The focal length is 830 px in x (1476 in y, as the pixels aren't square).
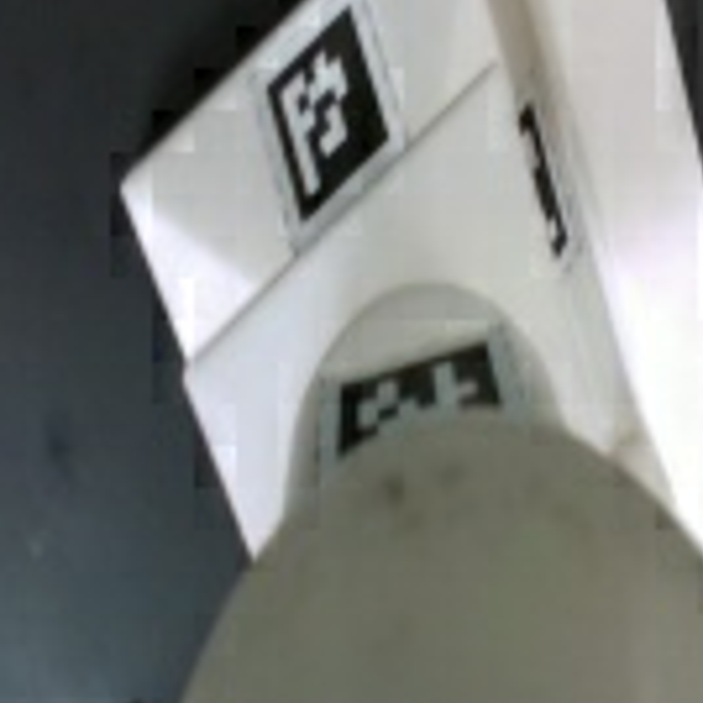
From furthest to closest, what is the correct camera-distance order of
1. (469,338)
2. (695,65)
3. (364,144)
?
(695,65) > (364,144) > (469,338)

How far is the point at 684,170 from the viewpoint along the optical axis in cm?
15.9

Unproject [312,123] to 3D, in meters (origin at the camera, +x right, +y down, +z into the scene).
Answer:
(-0.008, -0.026, 0.171)

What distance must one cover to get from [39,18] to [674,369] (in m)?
0.14

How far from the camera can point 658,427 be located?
17.0cm

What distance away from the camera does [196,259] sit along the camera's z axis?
176 mm

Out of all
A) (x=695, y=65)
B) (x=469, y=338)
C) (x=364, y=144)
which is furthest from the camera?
(x=695, y=65)

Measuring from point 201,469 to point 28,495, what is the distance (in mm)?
40

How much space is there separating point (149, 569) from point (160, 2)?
7.6 cm

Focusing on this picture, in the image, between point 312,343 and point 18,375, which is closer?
point 312,343

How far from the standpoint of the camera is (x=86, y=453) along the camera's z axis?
199mm

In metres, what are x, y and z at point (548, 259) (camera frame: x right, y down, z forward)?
(0.031, -0.008, 0.130)

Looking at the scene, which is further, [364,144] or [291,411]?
[364,144]

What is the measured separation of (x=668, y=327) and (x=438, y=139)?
0.07 m

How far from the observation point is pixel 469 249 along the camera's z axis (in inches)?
5.03

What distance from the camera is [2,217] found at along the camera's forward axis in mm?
189

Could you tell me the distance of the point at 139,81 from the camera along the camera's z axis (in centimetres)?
18.5

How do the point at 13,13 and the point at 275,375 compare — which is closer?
the point at 275,375

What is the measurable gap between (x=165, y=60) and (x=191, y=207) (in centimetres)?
2.2

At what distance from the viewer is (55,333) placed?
19.4 centimetres

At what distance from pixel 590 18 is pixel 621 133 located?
0.047ft

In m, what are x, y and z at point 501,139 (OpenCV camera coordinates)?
(0.023, -0.018, 0.126)

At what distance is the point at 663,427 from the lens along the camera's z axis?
0.17 metres
